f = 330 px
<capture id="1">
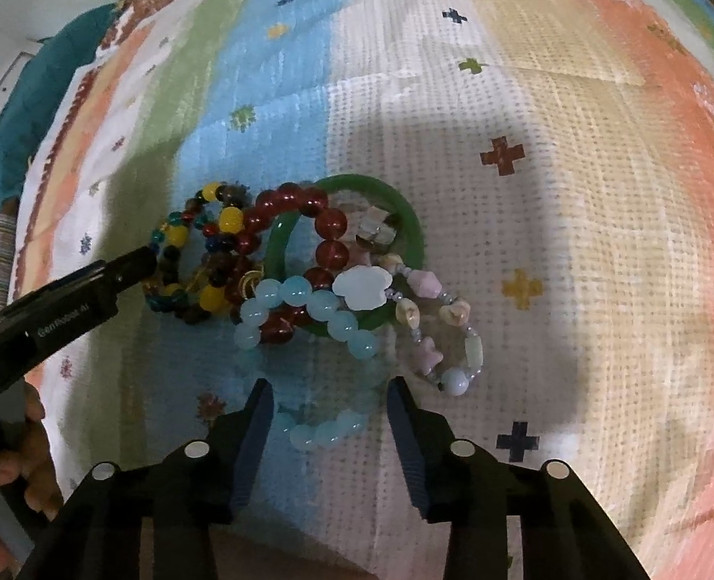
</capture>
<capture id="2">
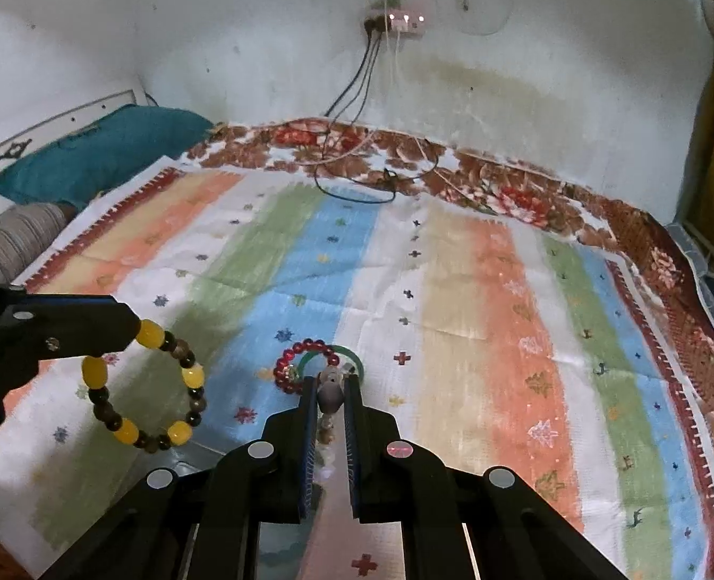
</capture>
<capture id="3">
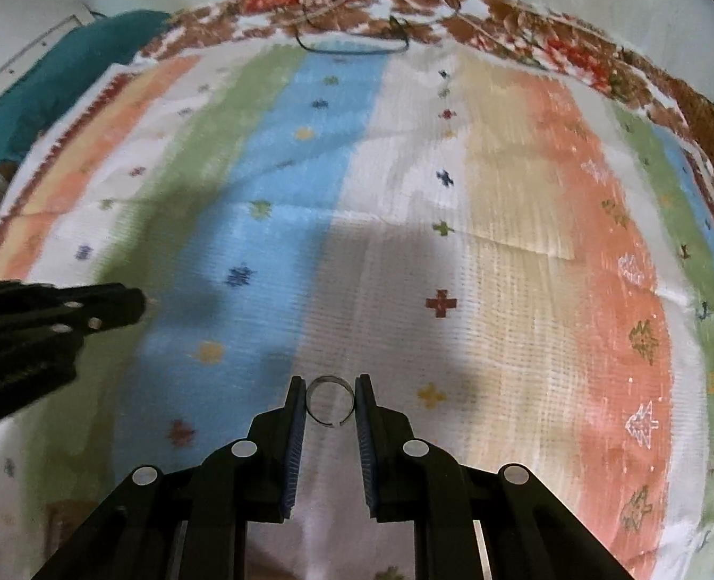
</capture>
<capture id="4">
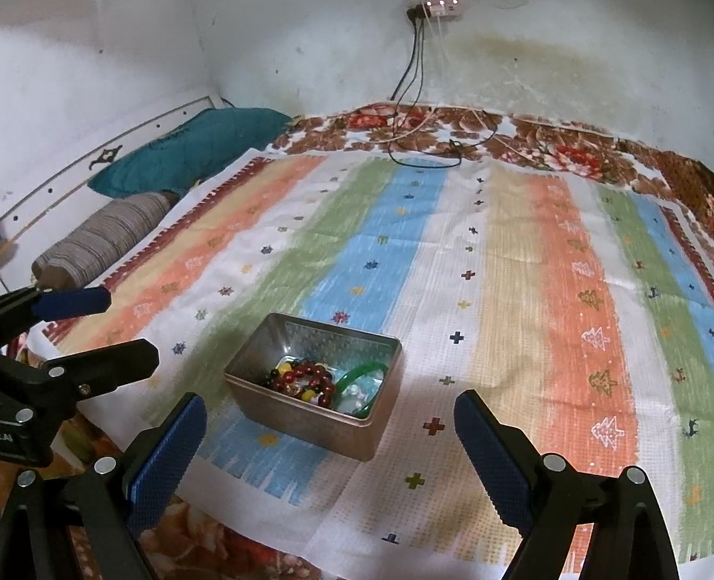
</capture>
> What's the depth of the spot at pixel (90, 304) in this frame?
It's roughly 16.5 cm from the lens.
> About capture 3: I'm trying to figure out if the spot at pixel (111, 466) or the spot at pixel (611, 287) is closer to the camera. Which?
I'd say the spot at pixel (111, 466).
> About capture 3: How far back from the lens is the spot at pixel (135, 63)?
49.9 cm or so.
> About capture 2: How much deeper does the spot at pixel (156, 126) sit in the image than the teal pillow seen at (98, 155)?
Approximately 16.6 cm.
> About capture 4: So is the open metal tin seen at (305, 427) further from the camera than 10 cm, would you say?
yes
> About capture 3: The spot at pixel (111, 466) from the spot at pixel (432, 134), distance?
My estimate is 38.9 cm.
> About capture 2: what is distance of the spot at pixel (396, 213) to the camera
I'd say 65.9 cm.
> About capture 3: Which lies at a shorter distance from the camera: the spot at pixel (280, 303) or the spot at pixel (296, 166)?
the spot at pixel (280, 303)
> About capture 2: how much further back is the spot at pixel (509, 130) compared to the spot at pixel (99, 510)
About 67.7 cm.
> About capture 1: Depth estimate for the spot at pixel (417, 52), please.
Looks like 15.0 cm.
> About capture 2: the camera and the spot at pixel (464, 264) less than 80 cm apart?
yes
